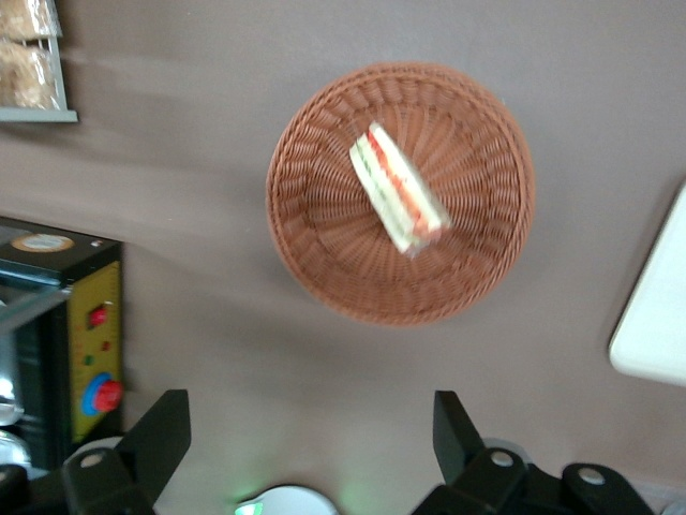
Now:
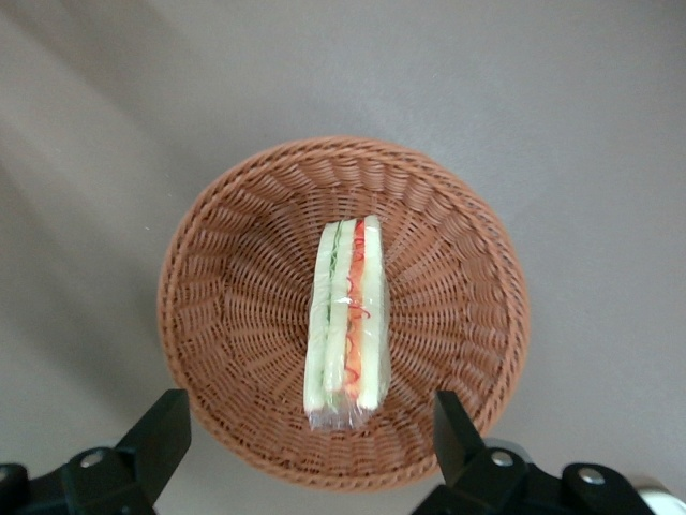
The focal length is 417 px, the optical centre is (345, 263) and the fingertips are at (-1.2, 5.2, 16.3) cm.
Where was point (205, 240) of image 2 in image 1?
[286, 209]
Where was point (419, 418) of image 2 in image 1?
[489, 232]
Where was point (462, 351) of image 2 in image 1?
[488, 171]
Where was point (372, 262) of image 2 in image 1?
[389, 149]
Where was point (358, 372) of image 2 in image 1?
[418, 212]
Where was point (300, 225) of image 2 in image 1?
[335, 161]
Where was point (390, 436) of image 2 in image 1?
[478, 256]
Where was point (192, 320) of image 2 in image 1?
[309, 263]
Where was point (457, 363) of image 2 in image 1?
[490, 181]
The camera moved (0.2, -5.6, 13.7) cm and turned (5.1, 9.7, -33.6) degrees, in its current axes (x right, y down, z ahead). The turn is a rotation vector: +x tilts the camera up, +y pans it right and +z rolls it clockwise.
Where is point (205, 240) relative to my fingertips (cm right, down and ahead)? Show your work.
Same point in image 1: (286, 209)
Lens distortion: small
Without the rotation = (286, 209) rotated by (-5.1, -9.7, 33.6) degrees = (247, 199)
Disparity in x = 247 − 205 = 42 px
Pixels from centre = 247 − 345 = -98 px
Depth = (focal length × move right − pixels from centre × move ahead) / disparity = (417 × 0.2 − (-98) × 13.7) / 42 = (83.4 − (-1342.6)) / 42 = 1426 / 42 = 34.0 cm
Right of the camera ≈ -11.6 cm
Down from the camera ≈ -1.8 cm
Offset = (right, down, depth) − fingertips = (-11.6, -1.8, 34.0) − (-1.2, 5.2, 16.3) = (-10.4, -7.0, 17.7) cm
Between the fingers? no
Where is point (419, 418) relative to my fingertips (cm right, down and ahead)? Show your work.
Same point in image 1: (489, 232)
Lens distortion: small
Without the rotation = (489, 232) rotated by (-5.1, -9.7, 33.6) degrees = (401, 330)
Disparity in y = 330 − 418 = -88 px
Pixels from centre = 330 − 263 = 67 px
Depth = (focal length × move down − pixels from centre × move ahead) / disparity = (417 × (-5.6) − 67 × 13.7) / (-88) = (-2335.2 − 917.9) / (-88) = -3253.1 / (-88) = 37.0 cm
Right of the camera ≈ 6.6 cm
Down from the camera ≈ 13.9 cm
Offset = (right, down, depth) − fingertips = (6.6, 13.9, 37.0) − (-1.2, 5.2, 16.3) = (7.8, 8.7, 20.7) cm
Between the fingers? no
